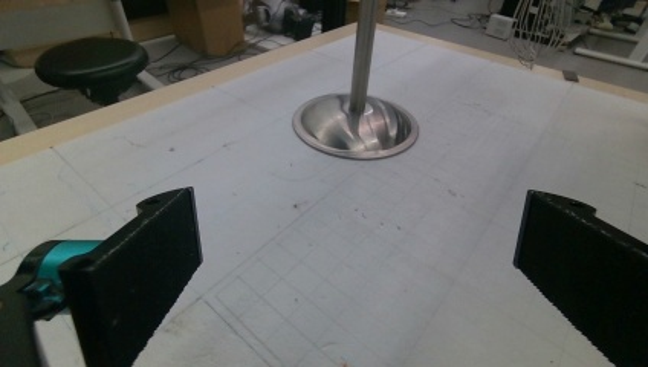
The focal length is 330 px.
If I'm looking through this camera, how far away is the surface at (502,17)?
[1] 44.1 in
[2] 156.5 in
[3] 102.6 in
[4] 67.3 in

[3] 102.6 in

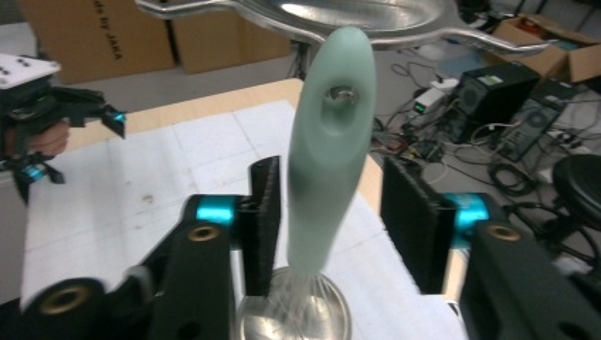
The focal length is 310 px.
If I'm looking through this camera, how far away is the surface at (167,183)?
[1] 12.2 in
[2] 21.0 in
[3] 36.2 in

[2] 21.0 in

